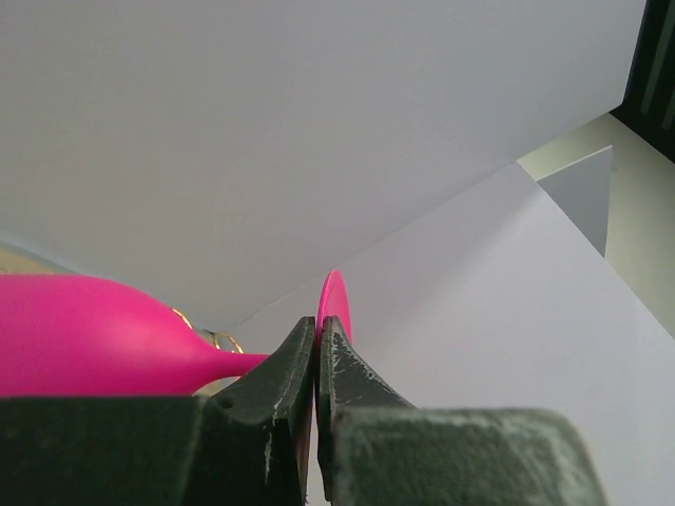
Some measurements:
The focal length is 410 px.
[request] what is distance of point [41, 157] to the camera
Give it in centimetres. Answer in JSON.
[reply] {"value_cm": 62.5}
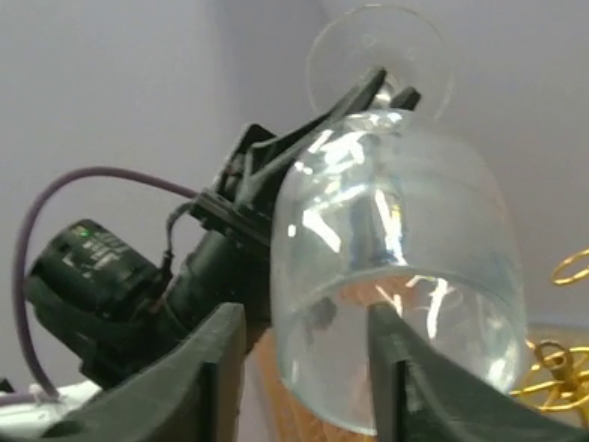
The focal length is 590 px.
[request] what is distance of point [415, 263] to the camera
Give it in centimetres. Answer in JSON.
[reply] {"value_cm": 14.2}
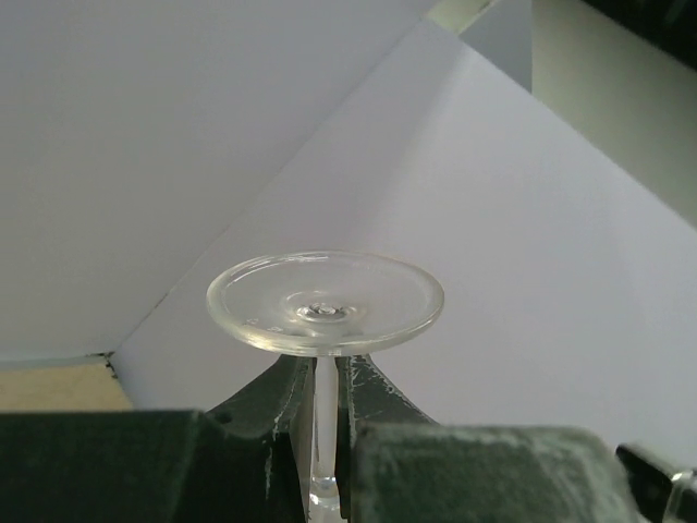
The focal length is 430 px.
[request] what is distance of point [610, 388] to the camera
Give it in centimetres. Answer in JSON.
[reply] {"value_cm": 63.1}
